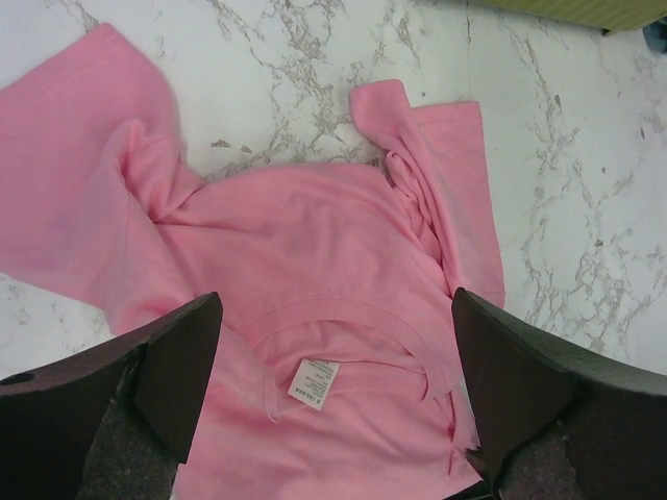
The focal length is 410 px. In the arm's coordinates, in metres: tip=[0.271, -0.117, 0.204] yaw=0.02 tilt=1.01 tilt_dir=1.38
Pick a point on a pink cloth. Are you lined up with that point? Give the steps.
Pink cloth: pixel (335, 263)
Spot straight below the gripper: (265, 296)
Offset right in the picture ~ 0.053 m
Offset up in the picture ~ 0.026 m
Picture right, in the arm's axes = (cos(yaw), sin(yaw)) = (cos(0.02), sin(0.02)) = (1.000, 0.020)
Picture up, in the arm's axes = (-sin(yaw), cos(yaw)) = (-0.020, 1.000)
Move = offset right * picture right + offset up * picture up = 0.053 * (1.000, 0.020) + 0.026 * (-0.020, 1.000) = (0.052, 0.027) m
New position = tip + move = (0.271, -0.117) + (0.052, 0.027) = (0.323, -0.090) m
Length of the move = sqrt(0.052**2 + 0.027**2) = 0.059 m
Lined up (within 0.02 m)? 0.059 >= 0.02, so no
